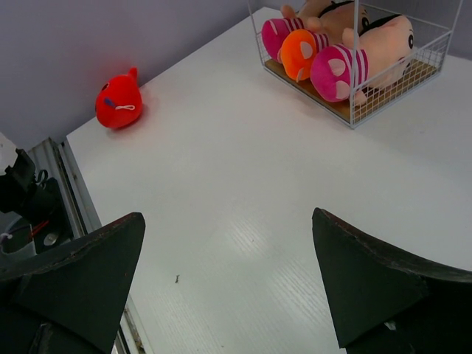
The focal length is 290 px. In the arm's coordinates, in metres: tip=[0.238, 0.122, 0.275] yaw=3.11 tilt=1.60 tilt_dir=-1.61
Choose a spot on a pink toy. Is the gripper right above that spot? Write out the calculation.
Pink toy: pixel (386, 42)
Spot straight below the gripper: (290, 338)
Offset right in the picture ≈ 0.210 m
Offset up in the picture ≈ 0.363 m
Picture right, in the arm's axes = (cos(yaw), sin(yaw)) = (cos(3.11), sin(3.11)) = (-1.000, 0.032)
Picture up, in the arm's axes = (-sin(yaw), cos(yaw)) = (-0.032, -1.000)
Move = offset right * picture right + offset up * picture up = 0.210 * (-1.000, 0.032) + 0.363 * (-0.032, -1.000) = (-0.222, -0.356) m
New position = tip + move = (0.238, 0.122) + (-0.222, -0.356) = (0.016, -0.234) m
Length of the move = sqrt((-0.222)^2 + (-0.356)^2) = 0.420 m
Lined up (within 0.02 m)? 0.420 >= 0.02, so no
